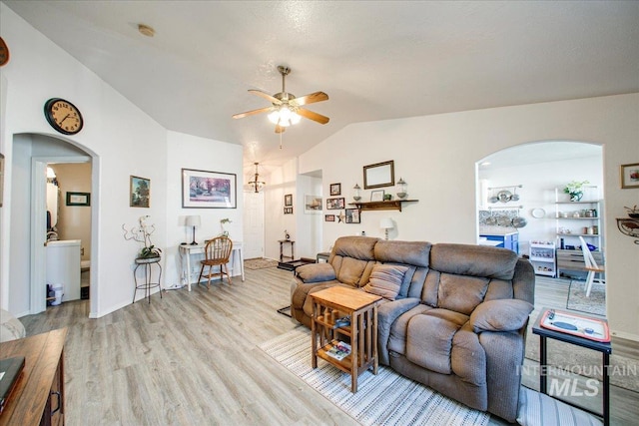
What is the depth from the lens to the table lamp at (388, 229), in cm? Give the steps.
Edges: (387, 217), (387, 239)
Real size parallel to the image plane ≈ 36.6 cm
Size in pixels = 239 − 217 = 22 px
Focal length ≈ 250 px
Depth = focal length × real size ÷ size in pixels = 250 × 36.6 ÷ 22 = 415.9 cm
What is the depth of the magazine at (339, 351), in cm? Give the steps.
Edges: (330, 346), (349, 355)
Real size parallel to the image plane ≈ 17.3 cm
Size in pixels = √((349 − 330)² + (355 − 346)²) = 21 px
Depth = focal length × real size ÷ size in pixels = 250 × 17.3 ÷ 21 = 206.0 cm
